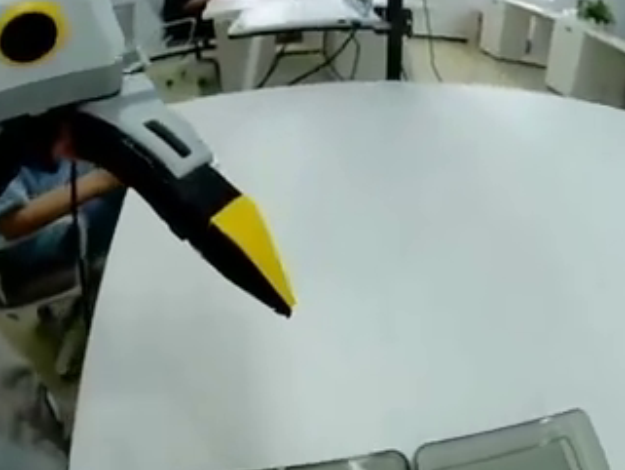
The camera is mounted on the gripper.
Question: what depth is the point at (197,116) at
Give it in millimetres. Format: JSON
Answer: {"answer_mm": 599}

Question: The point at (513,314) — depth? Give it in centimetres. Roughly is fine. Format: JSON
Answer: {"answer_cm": 28}

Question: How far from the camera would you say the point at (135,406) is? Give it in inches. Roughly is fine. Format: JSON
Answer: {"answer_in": 9}

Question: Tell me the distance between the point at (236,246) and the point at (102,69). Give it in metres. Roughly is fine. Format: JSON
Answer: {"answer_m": 0.09}

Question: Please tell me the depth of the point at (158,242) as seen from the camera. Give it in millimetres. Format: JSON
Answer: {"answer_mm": 359}

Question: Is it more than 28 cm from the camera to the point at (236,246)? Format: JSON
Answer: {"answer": false}

